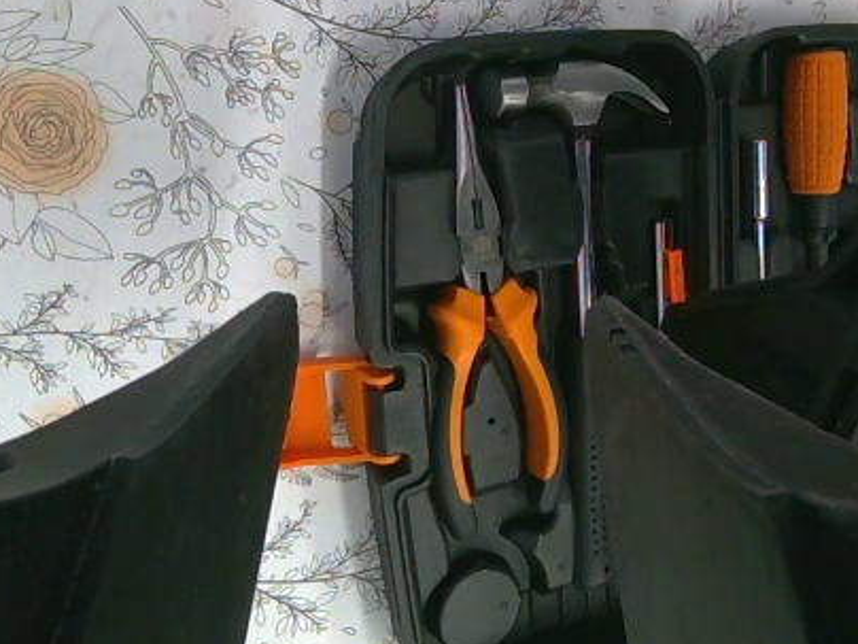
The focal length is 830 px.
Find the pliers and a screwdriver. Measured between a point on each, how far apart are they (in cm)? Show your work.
Pliers: pixel (459, 311), depth ≈ 28.9 cm
Screwdriver: pixel (818, 75), depth ≈ 34.9 cm
Difference in the image plane ≈ 17.8 cm
Depth difference = 34.9 - 28.9 = 6.0 cm
Straight-line distance = sqrt(difference in the image plane^2 + depth difference^2) = sqrt(17.8^2 + 6.0^2) = 18.8 cm
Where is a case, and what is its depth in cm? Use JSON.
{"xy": [506, 613], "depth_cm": 31.7}
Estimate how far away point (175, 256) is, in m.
0.273
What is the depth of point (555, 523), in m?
0.322
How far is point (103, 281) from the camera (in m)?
0.264
